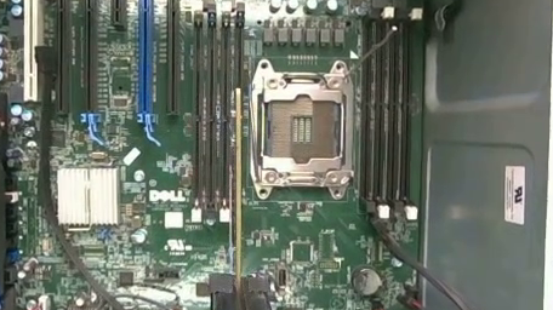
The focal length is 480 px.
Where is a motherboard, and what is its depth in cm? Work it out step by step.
Position in the image: (210, 15)
Edge pixels: (12, 118), (421, 115)
Span in the image = √((421 − 12)² + (118 − 115)²) = 409 px
Physical span ≈ 30.4 cm
Depth = focal length × physical span / span in the image = 480 × 30.4 / 409 = 35.7 cm
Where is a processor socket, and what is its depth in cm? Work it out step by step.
Position in the image: (302, 112)
Edge pixels: (302, 73), (302, 185)
Span in the image = 185 − 73 = 112 px
Physical span ≈ 8.4 cm
Depth = focal length × physical span / span in the image = 480 × 8.4 / 112 = 36.0 cm
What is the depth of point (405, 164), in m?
0.36
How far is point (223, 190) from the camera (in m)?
0.36
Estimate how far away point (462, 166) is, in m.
0.31
